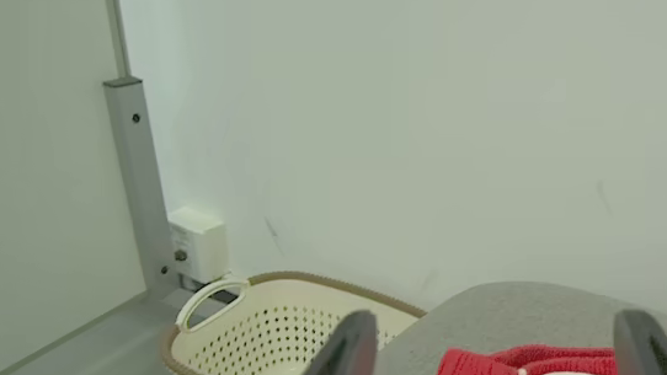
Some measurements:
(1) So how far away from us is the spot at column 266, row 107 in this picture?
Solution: I'd say 0.759 m.
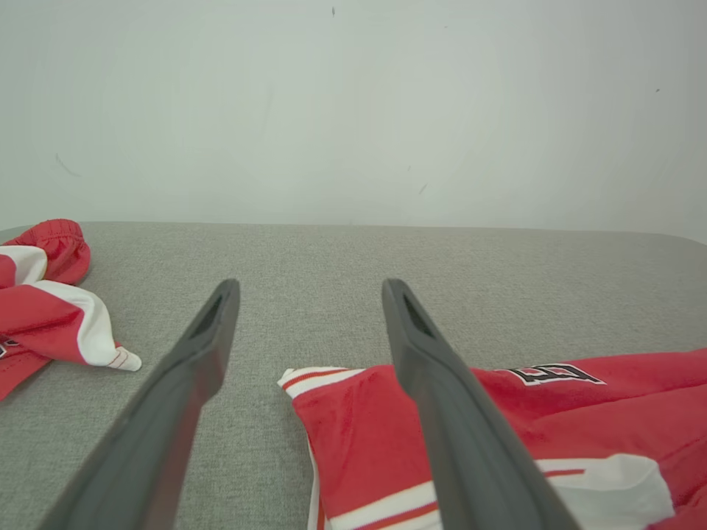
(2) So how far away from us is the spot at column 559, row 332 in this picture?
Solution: I'd say 0.308 m.
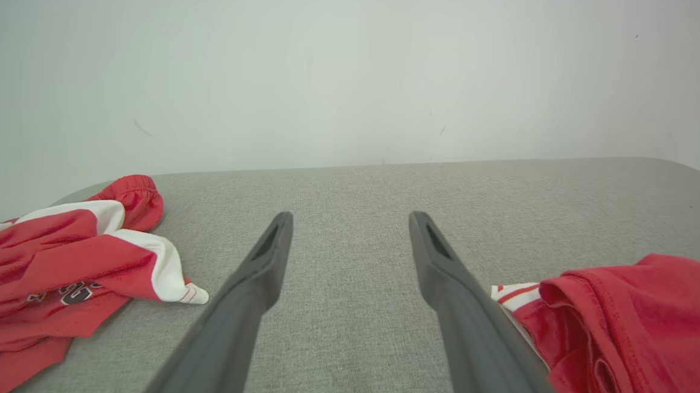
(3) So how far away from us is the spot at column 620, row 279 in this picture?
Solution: I'd say 0.169 m.
